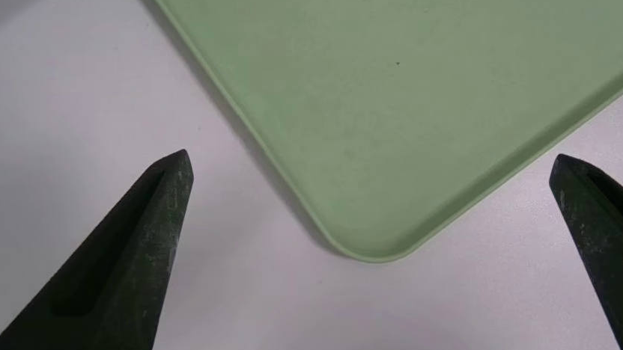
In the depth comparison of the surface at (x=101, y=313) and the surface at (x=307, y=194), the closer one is the surface at (x=101, y=313).
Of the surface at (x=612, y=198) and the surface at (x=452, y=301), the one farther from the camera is the surface at (x=452, y=301).
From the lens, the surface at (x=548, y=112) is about 270 mm away.
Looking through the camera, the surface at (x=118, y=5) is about 265 mm away.
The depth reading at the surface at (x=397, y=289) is 266 mm.
